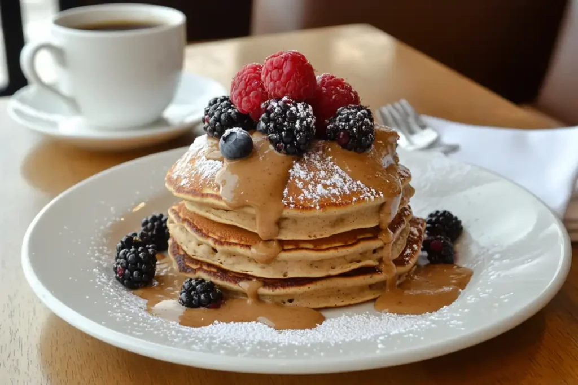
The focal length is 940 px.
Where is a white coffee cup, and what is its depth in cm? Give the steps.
Position in the image: (114, 63)
Edges: (21, 66), (183, 57)
Size in the image = sqrt((183 - 21)^2 + (66 - 57)^2) = 162 px
Physical size: about 10.2 cm
Distance from the camera = focal length * physical size / size in the image = 940 * 10.2 / 162 = 59.2 cm
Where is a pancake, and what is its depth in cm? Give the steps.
Position in the image: (303, 286)
Edges: (180, 271), (414, 263)
Size in the image = sqrt((414 - 180)^2 + (271 - 263)^2) = 234 px
Physical size: about 10.4 cm
Distance from the camera = focal length * physical size / size in the image = 940 * 10.4 / 234 = 41.8 cm
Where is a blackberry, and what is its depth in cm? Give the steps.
Position in the image: (288, 125)
Edges: (266, 101), (309, 147)
Size in the image = sqrt((309 - 266)^2 + (147 - 101)^2) = 63 px
Physical size: about 2.7 cm
Distance from the camera = focal length * physical size / size in the image = 940 * 2.7 / 63 = 40.3 cm
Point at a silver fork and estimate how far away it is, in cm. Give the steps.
Position in the image: (412, 128)
Edges: (382, 106), (449, 153)
Size in the image = sqrt((449 - 382)^2 + (153 - 106)^2) = 82 px
Physical size: about 5.3 cm
Distance from the camera = focal length * physical size / size in the image = 940 * 5.3 / 82 = 60.8 cm
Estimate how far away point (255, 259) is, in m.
0.41
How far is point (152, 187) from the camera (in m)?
0.51
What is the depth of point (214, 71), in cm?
74.9
